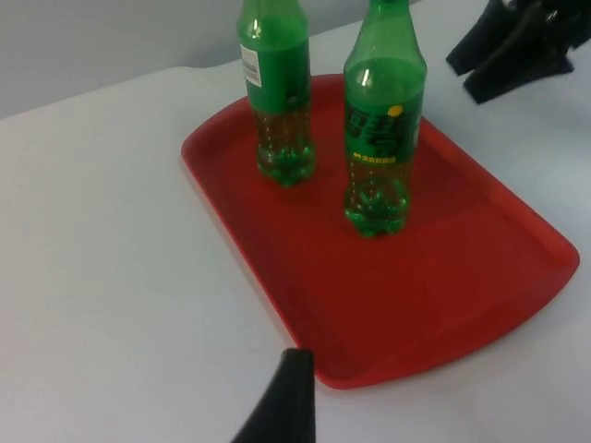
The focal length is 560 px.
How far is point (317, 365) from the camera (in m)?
0.446
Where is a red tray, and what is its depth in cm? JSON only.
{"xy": [386, 308], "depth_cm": 48.0}
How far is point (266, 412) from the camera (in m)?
0.087
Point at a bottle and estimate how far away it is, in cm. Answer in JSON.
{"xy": [384, 66], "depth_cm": 40.4}
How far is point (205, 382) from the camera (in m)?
0.445
